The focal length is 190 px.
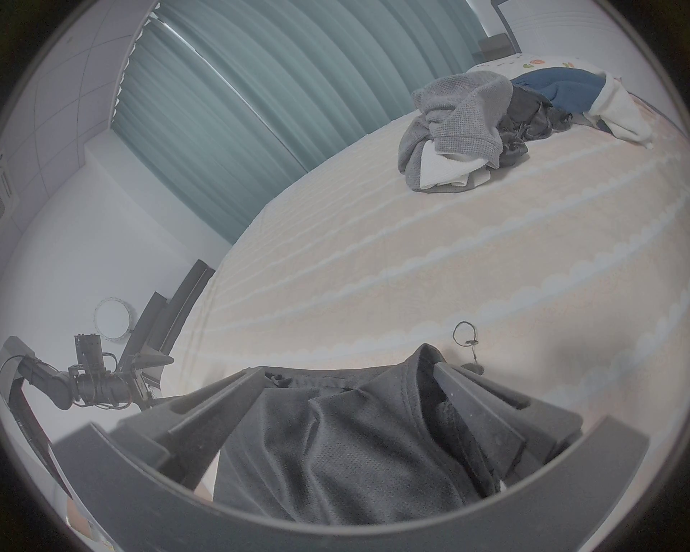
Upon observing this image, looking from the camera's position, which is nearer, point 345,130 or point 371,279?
point 371,279

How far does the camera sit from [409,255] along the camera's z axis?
0.20m

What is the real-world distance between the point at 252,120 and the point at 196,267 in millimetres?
1772

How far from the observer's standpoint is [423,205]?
241mm

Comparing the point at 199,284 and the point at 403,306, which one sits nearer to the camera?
the point at 403,306

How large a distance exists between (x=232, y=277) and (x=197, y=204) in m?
2.06

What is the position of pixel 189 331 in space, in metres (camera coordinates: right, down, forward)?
(-0.638, 0.226, 0.613)

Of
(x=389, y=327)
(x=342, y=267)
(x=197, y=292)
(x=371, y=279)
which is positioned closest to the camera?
(x=389, y=327)

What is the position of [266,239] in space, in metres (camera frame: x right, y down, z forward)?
(-0.284, -0.134, 0.643)

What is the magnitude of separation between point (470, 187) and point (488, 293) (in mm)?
157

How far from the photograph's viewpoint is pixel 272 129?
1.19 m

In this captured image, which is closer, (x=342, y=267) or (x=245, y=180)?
(x=342, y=267)

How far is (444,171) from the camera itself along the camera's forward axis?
0.21m

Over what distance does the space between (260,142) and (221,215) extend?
110.8 cm

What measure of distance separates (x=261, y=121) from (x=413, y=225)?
1.66 meters

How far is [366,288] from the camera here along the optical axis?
0.21 meters

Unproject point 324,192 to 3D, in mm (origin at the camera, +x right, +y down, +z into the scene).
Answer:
(-64, -271, 571)

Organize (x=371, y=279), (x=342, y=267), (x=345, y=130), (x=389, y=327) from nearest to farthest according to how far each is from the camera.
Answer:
1. (x=389, y=327)
2. (x=371, y=279)
3. (x=342, y=267)
4. (x=345, y=130)

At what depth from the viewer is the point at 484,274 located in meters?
0.14

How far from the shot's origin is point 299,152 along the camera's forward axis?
1.34 m

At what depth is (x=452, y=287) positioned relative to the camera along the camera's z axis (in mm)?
152

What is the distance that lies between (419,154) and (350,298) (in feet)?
0.82

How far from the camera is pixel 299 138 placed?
4.108 ft
